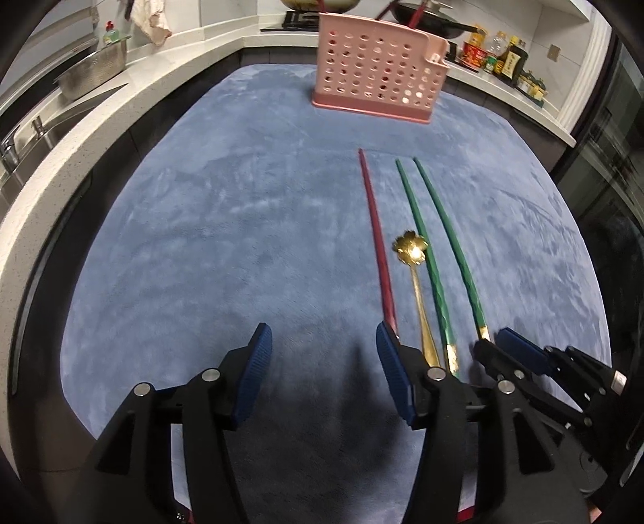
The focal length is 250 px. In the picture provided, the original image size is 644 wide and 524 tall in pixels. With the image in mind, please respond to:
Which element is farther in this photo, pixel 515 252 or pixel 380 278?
pixel 515 252

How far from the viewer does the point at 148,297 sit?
0.155 meters

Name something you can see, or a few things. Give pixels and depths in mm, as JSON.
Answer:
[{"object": "red chopstick", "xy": [376, 234], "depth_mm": 197}]

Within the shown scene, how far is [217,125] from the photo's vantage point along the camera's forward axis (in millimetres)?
268

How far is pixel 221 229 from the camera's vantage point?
0.189 metres

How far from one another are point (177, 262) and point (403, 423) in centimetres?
20.1

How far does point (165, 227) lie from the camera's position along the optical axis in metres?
0.186

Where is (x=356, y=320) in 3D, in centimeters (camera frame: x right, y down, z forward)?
(2.3, 3.9, 16.3)

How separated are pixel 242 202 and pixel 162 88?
31.4 centimetres

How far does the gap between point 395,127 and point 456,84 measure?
552 millimetres

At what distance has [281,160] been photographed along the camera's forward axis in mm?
235

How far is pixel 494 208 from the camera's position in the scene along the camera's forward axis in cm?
23.6

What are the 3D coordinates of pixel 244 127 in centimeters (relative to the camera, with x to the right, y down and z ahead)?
(-9.7, -16.6, 26.6)

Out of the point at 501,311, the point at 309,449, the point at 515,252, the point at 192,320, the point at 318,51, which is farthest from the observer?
the point at 318,51

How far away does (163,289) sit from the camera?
0.521ft

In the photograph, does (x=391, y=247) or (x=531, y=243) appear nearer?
(x=391, y=247)

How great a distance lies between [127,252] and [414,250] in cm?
24.5

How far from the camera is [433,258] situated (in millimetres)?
190
